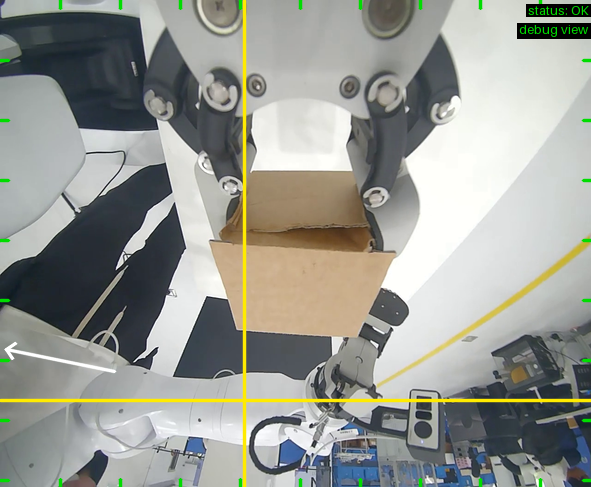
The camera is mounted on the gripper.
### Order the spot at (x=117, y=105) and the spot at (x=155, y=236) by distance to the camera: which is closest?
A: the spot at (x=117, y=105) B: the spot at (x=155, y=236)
A

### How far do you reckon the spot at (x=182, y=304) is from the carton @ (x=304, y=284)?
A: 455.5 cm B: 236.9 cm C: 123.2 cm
B

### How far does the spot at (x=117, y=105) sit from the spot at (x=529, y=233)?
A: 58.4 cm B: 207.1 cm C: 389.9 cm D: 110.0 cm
B

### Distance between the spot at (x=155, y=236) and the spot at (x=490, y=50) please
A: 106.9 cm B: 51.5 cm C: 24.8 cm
A

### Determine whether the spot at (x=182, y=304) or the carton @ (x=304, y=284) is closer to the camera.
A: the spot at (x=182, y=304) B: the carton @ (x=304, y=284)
B

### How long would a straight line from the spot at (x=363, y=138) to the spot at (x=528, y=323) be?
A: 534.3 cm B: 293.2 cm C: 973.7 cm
B

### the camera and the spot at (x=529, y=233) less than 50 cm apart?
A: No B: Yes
A

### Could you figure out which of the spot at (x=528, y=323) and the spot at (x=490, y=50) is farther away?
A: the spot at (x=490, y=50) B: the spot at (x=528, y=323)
B

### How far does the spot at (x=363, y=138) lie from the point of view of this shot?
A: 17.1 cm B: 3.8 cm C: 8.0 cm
C

